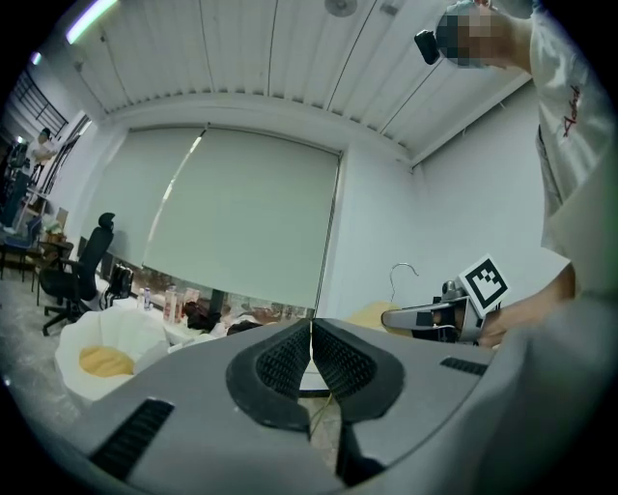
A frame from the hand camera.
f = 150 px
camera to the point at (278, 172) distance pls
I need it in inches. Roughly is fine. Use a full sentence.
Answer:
The depth of the point at (278, 172) is 56 inches.
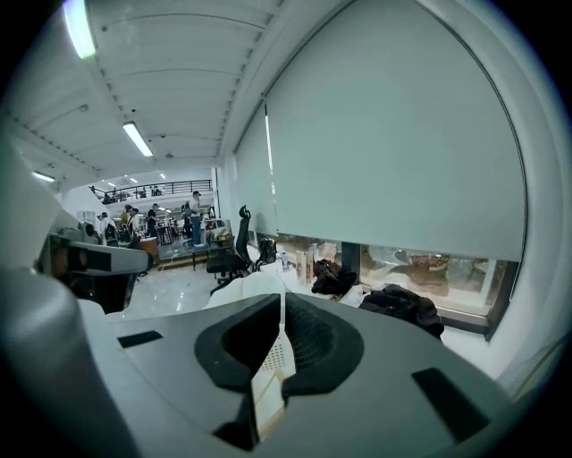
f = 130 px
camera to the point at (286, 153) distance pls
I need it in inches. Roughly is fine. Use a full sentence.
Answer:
The depth of the point at (286, 153) is 46 inches.
